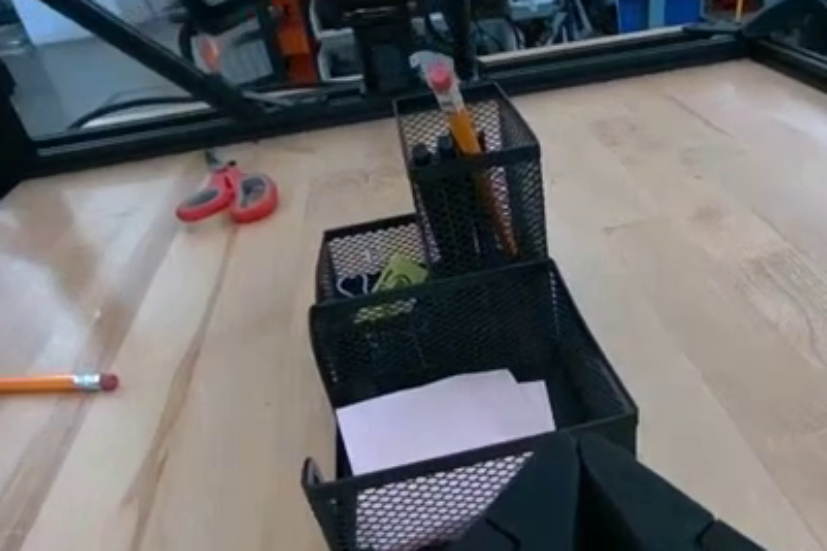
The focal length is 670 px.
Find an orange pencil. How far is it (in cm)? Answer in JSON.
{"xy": [83, 382], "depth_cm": 32.6}
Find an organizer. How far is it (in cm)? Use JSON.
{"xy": [477, 192], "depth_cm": 25.8}
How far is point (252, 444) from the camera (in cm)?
28.5
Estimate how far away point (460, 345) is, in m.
0.285
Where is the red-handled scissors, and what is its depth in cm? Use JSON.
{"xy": [240, 190], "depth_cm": 50.0}
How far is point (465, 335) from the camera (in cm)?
28.3
